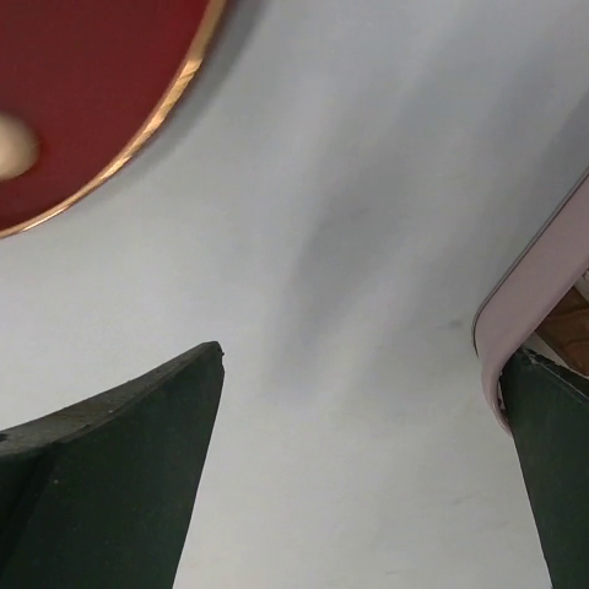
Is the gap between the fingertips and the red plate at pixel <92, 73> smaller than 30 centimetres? yes
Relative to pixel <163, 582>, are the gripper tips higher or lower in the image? higher
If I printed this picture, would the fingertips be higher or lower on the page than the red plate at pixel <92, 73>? lower
